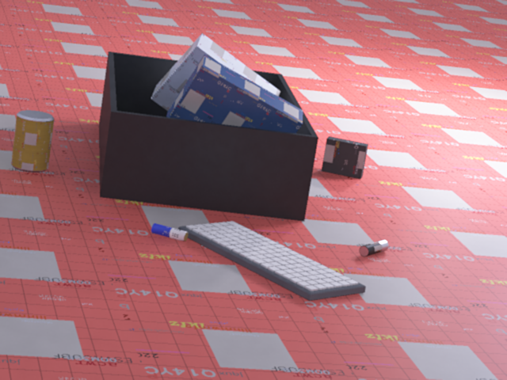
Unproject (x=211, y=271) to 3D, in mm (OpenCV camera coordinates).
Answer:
(-71, 139, 2586)

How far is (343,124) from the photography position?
3.881 meters

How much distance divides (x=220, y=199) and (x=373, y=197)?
16.82 inches

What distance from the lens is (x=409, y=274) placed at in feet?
9.000

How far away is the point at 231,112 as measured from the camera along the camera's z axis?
2.954 metres

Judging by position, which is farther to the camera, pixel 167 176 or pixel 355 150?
pixel 355 150

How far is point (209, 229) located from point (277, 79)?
2.618ft

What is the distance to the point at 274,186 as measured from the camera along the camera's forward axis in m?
2.944

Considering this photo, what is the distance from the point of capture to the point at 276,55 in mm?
4711

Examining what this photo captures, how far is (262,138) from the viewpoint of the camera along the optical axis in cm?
291.5

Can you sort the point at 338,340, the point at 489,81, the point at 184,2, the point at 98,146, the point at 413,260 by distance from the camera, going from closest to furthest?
the point at 338,340 < the point at 413,260 < the point at 98,146 < the point at 489,81 < the point at 184,2

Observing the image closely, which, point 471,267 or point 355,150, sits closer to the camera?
point 471,267

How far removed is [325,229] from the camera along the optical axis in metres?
2.935

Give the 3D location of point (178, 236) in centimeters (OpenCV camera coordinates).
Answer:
(-13.4, 8.3, 272.1)

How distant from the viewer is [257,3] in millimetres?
5711

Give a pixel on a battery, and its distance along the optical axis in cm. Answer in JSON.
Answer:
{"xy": [374, 248], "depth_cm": 281.1}

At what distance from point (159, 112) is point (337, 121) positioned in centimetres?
60.4

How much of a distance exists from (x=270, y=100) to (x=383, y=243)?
0.367m

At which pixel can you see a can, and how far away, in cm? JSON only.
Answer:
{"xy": [32, 141], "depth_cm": 299.0}
